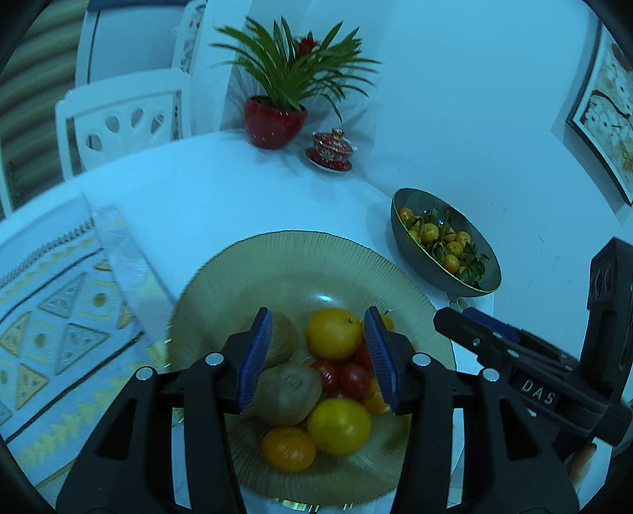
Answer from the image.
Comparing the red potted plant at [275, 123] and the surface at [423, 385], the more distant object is the red potted plant at [275, 123].
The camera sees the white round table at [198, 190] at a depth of 369 millimeters.
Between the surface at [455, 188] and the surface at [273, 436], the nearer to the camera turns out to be the surface at [273, 436].
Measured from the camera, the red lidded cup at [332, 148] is 490 millimeters away.
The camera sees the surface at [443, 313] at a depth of 144 millimeters.
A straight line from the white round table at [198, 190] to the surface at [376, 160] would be 413 millimeters long.
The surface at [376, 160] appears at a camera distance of 558 millimeters.
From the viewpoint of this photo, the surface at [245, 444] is 150 millimeters away.
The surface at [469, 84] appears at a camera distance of 341 millimeters.
